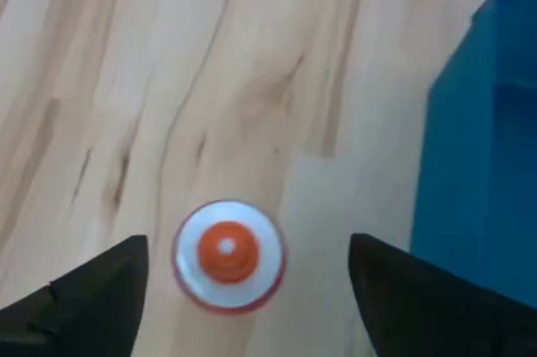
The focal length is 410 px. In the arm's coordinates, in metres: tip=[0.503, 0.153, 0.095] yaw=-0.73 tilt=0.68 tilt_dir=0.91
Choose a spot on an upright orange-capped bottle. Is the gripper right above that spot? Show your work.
Upright orange-capped bottle: pixel (228, 256)
Where the gripper would land: (252, 255)
Offset right in the picture ≈ -0.006 m
Offset up in the picture ≈ -0.003 m
Picture right, in the arm's axes = (cos(yaw), sin(yaw)) = (cos(-0.73), sin(-0.73)) = (0.745, -0.667)
Picture up, in the arm's axes = (-sin(yaw), cos(yaw)) = (0.667, 0.745)
Move = offset right · picture right + offset up · picture up = -0.006 · (0.745, -0.667) + (-0.003) · (0.667, 0.745) = (-0.006, 0.002) m
Target = tip + move = (0.503, 0.153) + (-0.006, 0.002) = (0.497, 0.155) m
Distance to move = √((-0.006)² + 0.002²) = 0.006 m
Lined up (within 0.02 m)? 0.006 < 0.02, so yes
